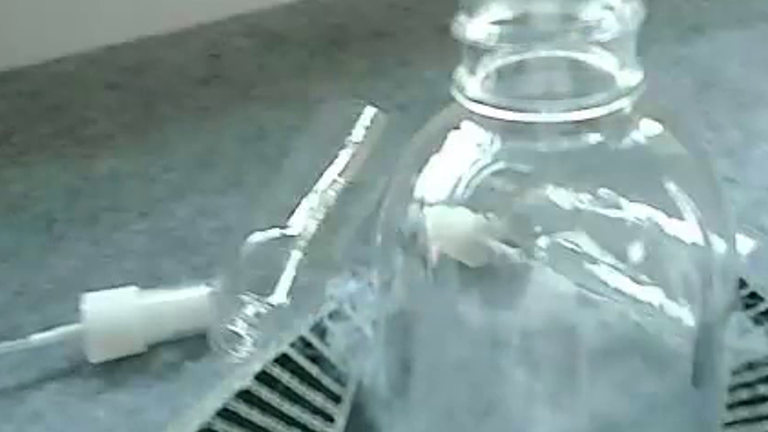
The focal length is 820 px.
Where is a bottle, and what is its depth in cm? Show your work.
Position in the image: (546, 385)
Endpoints: (380, 263), (731, 298)
Span in the image = √((731 − 380)² + (298 − 263)²) = 353 px
Actual span ≈ 4.6 cm
Depth = focal length × actual span / span in the image = 820 × 4.6 / 353 = 10.7 cm
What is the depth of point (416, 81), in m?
0.400
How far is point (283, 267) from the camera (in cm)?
29.8
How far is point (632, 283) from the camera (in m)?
0.101
